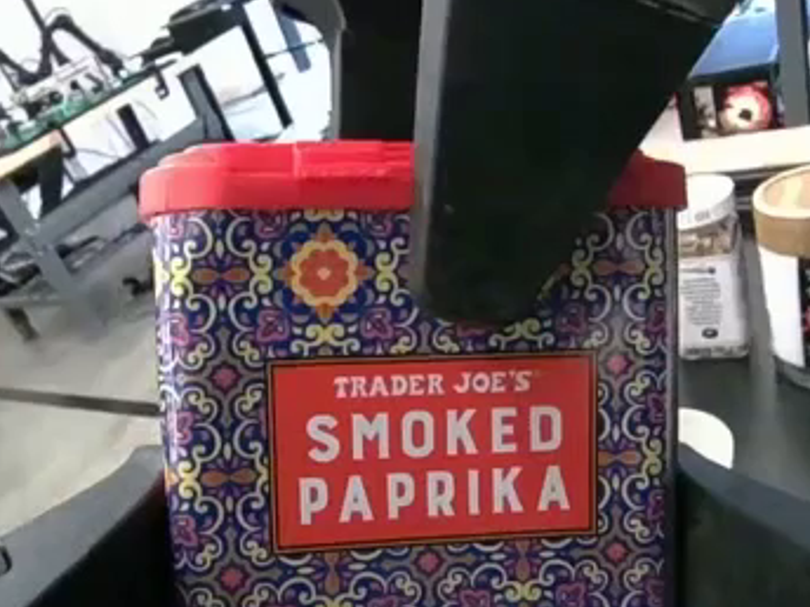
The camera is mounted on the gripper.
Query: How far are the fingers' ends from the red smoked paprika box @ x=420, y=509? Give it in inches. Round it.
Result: 1
